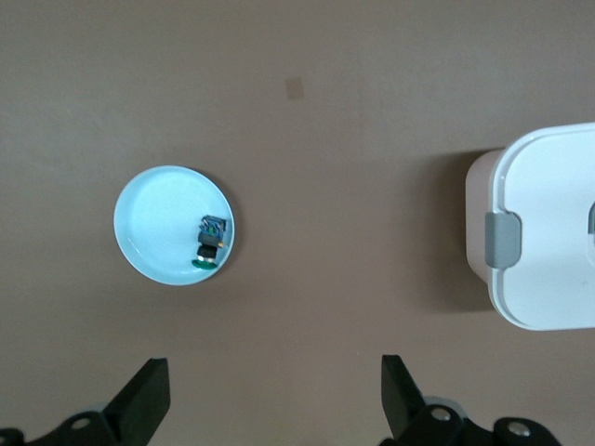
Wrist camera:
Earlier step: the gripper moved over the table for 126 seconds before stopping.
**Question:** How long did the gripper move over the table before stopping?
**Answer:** 126 seconds

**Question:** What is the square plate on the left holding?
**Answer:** The plate is round, not square, and it holds a small dark toy-like object.

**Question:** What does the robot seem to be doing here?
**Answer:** Moving a small toy, possibly into or out of a container

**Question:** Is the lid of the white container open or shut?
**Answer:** Shut

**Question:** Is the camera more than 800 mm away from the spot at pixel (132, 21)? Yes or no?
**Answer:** No.

